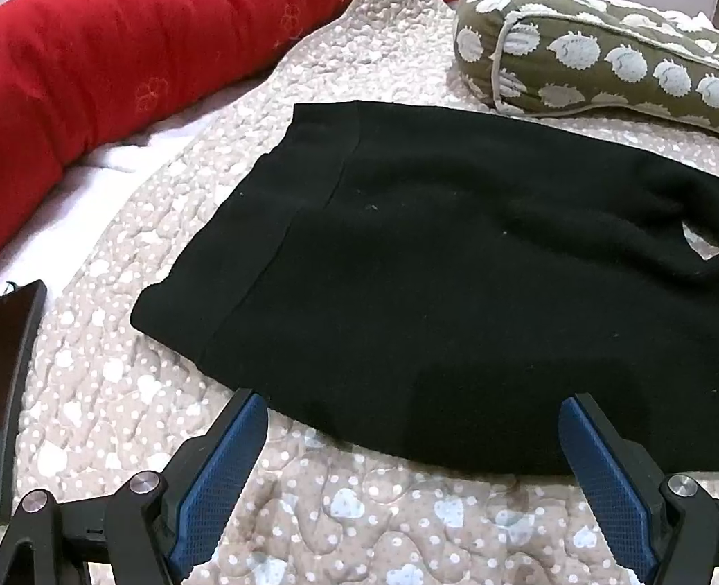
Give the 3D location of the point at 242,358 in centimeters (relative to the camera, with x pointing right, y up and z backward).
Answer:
(-5.0, -2.8, -17.7)

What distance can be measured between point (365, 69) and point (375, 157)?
0.220 metres

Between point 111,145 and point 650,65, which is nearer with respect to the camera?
point 650,65

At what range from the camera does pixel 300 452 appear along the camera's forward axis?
0.158 m

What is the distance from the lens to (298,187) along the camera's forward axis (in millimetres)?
256

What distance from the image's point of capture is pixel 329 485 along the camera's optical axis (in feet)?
0.483

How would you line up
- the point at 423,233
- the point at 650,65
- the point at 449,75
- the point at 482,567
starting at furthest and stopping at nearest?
the point at 449,75 → the point at 650,65 → the point at 423,233 → the point at 482,567

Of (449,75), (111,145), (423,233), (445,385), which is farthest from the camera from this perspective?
(449,75)

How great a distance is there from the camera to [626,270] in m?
0.184

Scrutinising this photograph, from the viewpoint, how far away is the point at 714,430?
127 mm

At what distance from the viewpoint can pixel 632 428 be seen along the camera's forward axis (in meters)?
0.137

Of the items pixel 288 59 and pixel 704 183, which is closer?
pixel 704 183

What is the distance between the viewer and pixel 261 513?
141 millimetres

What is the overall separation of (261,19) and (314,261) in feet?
1.010

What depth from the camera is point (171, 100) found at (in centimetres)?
34.9

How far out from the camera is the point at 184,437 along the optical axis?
0.163 meters

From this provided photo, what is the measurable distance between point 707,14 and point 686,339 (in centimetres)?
216.4

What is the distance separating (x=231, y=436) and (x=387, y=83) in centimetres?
38.5

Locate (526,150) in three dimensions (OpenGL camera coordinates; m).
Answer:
(0.102, 0.089, -0.242)

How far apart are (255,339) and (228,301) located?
0.087 ft

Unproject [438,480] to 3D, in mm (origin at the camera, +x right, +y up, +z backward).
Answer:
(28, -69, -145)

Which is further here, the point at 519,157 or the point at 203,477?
the point at 519,157

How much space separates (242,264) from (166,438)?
91mm
